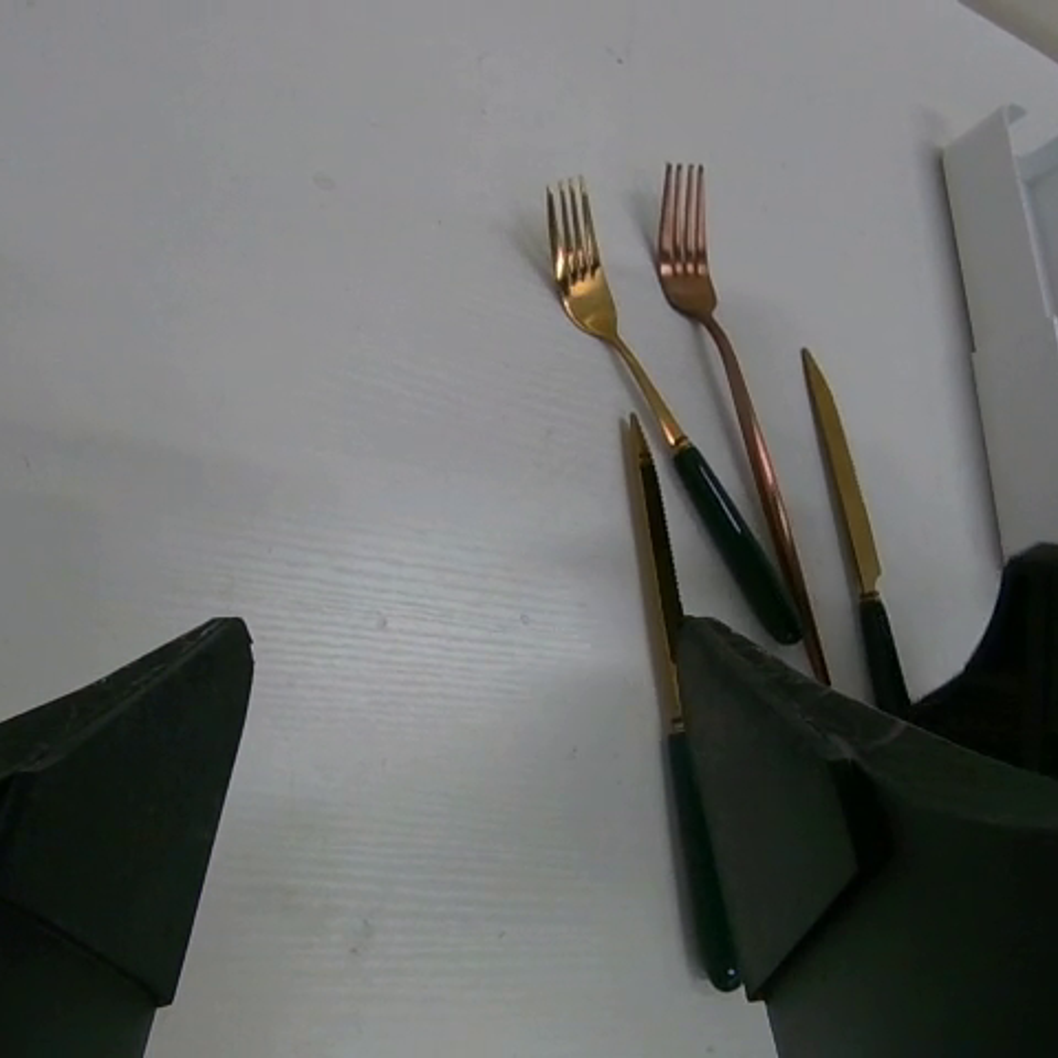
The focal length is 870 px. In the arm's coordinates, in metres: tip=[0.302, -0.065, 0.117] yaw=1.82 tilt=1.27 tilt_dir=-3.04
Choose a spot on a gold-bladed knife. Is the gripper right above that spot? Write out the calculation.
Gold-bladed knife: at (653, 541)
Going straight down, the gripper lands at: (303, 720)
Gap right in the picture ≈ 0.120 m
Gap up in the picture ≈ 0.071 m
Picture right, in the arm's axes = (cos(yaw), sin(yaw)) = (cos(1.82), sin(1.82)) = (-0.247, 0.969)
Picture up, in the arm's axes = (-sin(yaw), cos(yaw)) = (-0.969, -0.247)
Move = gap right * picture right + gap up * picture up = 0.120 * (-0.247, 0.969) + 0.071 * (-0.969, -0.247) = (-0.098, 0.099) m
Goal = tip + move = (0.302, -0.065) + (-0.098, 0.099) = (0.204, 0.034) m
Length of the move = sqrt((-0.098)^2 + 0.099^2) = 0.139 m
Lined up (within 0.02 m)? 0.139 >= 0.02, so no
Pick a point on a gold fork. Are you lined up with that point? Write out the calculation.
Gold fork: at (580, 276)
Going straight down, the gripper lands at: (303, 720)
Gap right in the picture ≈ 0.091 m
Gap up in the picture ≈ 0.170 m
Picture right, in the arm's axes = (cos(yaw), sin(yaw)) = (cos(1.82), sin(1.82)) = (-0.247, 0.969)
Picture up, in the arm's axes = (-sin(yaw), cos(yaw)) = (-0.969, -0.247)
Move = gap right * picture right + gap up * picture up = 0.091 * (-0.247, 0.969) + 0.170 * (-0.969, -0.247) = (-0.187, 0.046) m
Goal = tip + move = (0.302, -0.065) + (-0.187, 0.046) = (0.115, -0.019) m
Length of the move = sqrt((-0.187)^2 + 0.046^2) = 0.193 m
Lined up (within 0.02 m)? 0.193 >= 0.02, so no
